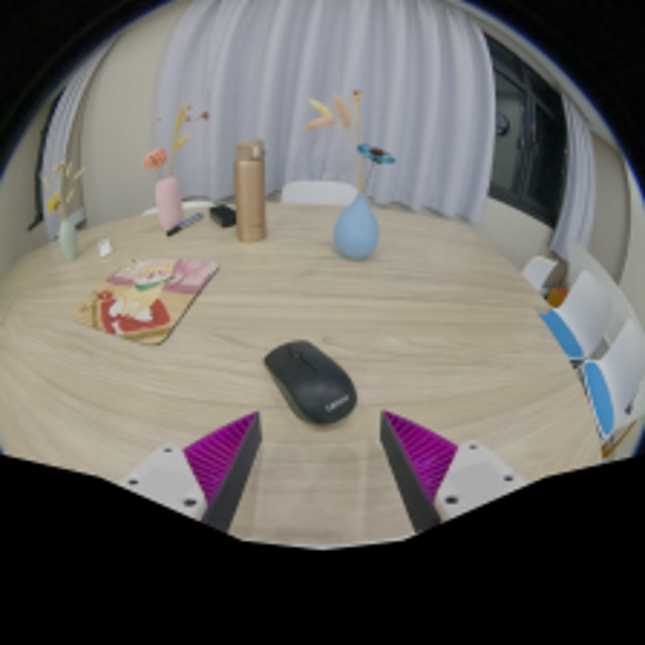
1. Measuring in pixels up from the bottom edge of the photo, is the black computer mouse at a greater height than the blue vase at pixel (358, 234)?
No.
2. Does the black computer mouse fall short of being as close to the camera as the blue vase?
No.
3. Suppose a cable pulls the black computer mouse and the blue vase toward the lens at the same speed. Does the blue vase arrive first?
No.
